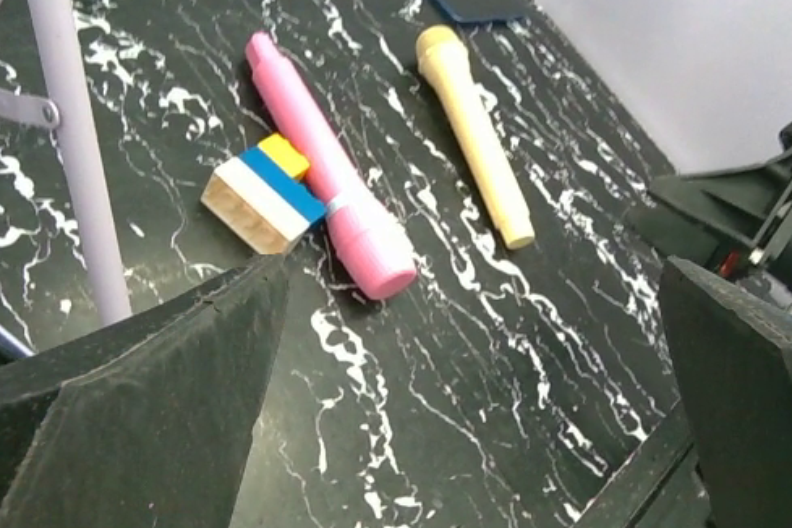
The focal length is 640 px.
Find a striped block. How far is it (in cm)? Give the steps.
Location: (250, 193)
Opposite edges: (221, 166), (300, 238)
Apparent size = sqrt((300 - 221)^2 + (238 - 166)^2) = 107 px
Physical size: about 6.5 cm
Depth = focal length * physical size / apparent size = 640 * 6.5 / 107 = 38.9 cm
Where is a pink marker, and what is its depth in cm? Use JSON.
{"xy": [371, 245], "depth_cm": 40.6}
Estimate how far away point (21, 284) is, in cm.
31.4
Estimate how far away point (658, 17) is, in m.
0.827
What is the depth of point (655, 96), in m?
0.850
